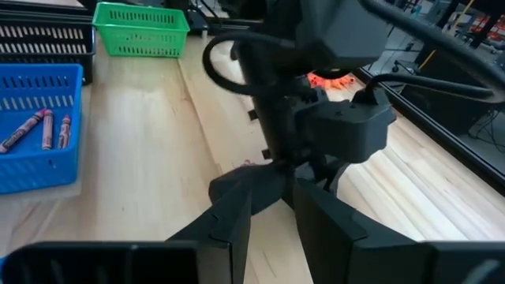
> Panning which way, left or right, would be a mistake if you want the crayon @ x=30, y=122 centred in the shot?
Right.
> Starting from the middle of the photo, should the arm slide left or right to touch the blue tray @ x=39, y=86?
Left.
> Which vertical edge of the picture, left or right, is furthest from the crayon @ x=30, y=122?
Right.
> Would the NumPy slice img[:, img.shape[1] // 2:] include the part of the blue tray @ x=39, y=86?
No.
